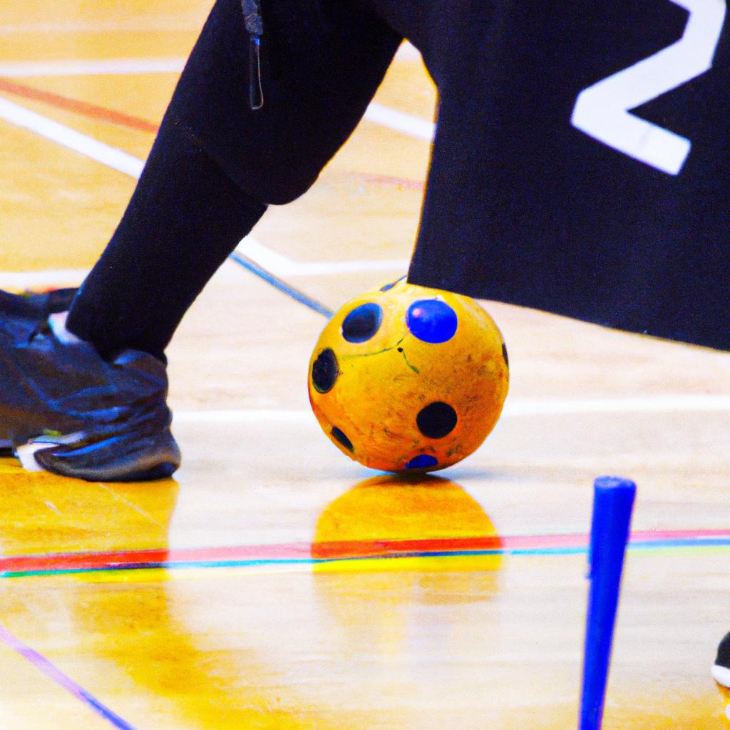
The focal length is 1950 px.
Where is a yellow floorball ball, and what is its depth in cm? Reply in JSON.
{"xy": [408, 377], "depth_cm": 193.4}
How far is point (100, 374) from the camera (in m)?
1.935
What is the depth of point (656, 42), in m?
1.412
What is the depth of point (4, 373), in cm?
194.5
